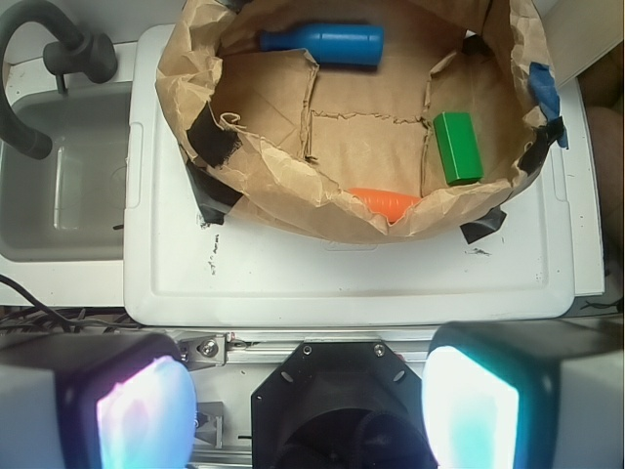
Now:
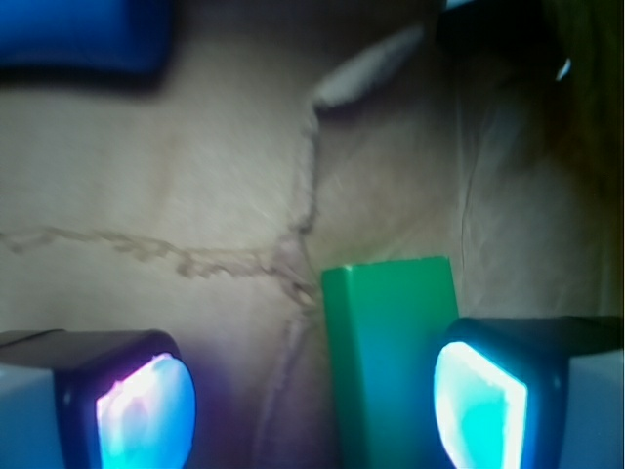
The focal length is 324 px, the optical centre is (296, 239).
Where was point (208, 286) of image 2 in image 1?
[401, 125]
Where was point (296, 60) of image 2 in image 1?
[419, 59]
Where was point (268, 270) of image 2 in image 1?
[418, 120]
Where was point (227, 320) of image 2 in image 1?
[407, 134]
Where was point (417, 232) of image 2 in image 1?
[460, 108]
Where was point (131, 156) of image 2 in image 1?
[374, 91]
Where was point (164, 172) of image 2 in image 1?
[384, 95]
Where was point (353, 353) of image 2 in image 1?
[445, 133]
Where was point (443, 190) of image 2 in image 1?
[468, 96]
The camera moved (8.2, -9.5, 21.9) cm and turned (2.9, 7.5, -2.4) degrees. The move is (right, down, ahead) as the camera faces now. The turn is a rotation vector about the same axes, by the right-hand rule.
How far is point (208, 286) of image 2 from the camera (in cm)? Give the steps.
Same point in image 1: (401, 125)
Lens distortion: small
With the camera's turn undone = (401, 125) rotated by (-2.9, -7.5, 2.4) degrees = (359, 150)
Disparity in x = 359 - 208 = 151 px
Pixels from centre = 359 - 296 = 63 px
Depth = (focal length * move right - pixels from centre * move ahead) / disparity = (324 * 8.2 - 63 * 21.9) / 151 = (2656.8 - 1379.7) / 151 = 1277.1 / 151 = 8.5 cm
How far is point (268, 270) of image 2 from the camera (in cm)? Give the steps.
Same point in image 1: (418, 120)
Lens distortion: small
With the camera's turn undone = (418, 120) rotated by (-2.9, -7.5, 2.4) degrees = (374, 147)
Disparity in y = 147 - 270 = -123 px
Pixels from centre = 147 - 239 = -92 px
Depth = (focal length * move down - pixels from centre * move ahead) / disparity = (324 * (-9.5) - (-92) * 21.9) / (-123) = (-3078 - (-2014.8)) / (-123) = -1063.2 / (-123) = 8.6 cm
